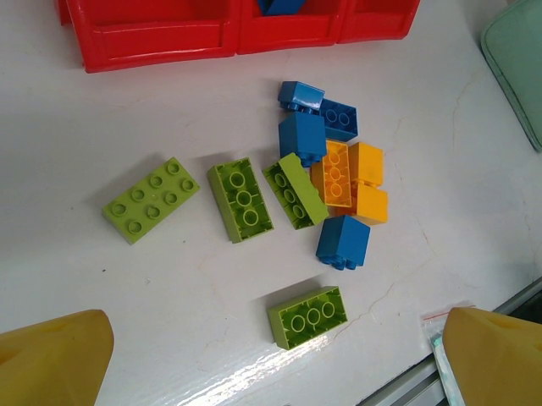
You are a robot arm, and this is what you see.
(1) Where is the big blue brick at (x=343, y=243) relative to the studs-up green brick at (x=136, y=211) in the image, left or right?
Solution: right
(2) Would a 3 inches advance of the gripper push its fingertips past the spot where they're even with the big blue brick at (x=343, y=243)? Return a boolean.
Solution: false
